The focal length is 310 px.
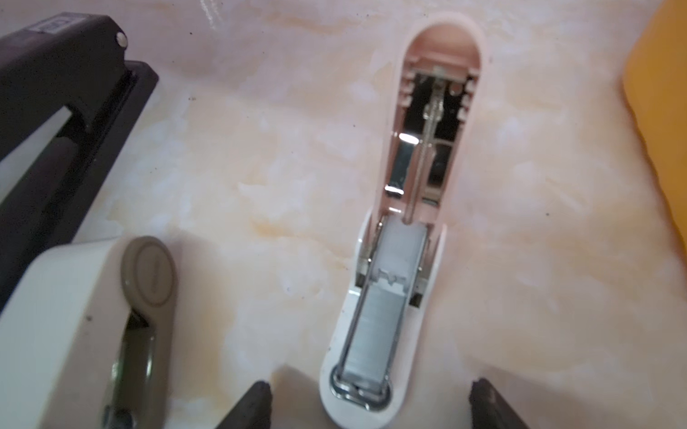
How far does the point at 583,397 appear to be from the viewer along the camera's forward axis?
91 millimetres

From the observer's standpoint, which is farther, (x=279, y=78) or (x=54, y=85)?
(x=279, y=78)

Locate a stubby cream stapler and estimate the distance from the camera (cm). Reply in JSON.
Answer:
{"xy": [66, 328], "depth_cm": 8.1}

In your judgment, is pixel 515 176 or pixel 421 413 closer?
pixel 421 413

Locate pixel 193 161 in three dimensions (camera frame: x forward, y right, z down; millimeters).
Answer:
(151, -70, -23)

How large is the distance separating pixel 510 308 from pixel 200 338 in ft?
0.367

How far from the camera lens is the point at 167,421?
10.1 cm

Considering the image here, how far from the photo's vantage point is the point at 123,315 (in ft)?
0.316

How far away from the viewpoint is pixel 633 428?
8.6cm

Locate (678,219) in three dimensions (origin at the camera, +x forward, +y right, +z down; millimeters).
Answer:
(108, 130, 2)

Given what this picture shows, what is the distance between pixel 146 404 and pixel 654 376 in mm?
163

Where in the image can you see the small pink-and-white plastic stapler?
(383,281)

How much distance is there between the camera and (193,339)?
112 millimetres

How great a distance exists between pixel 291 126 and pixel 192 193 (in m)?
0.054

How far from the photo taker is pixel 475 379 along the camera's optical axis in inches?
3.81

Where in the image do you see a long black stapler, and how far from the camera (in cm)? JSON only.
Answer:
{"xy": [28, 115], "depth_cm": 12.3}

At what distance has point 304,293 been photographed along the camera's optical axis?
116 mm

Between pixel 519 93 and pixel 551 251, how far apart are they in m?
0.084

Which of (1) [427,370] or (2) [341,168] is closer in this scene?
(1) [427,370]

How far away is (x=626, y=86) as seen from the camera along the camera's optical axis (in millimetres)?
142
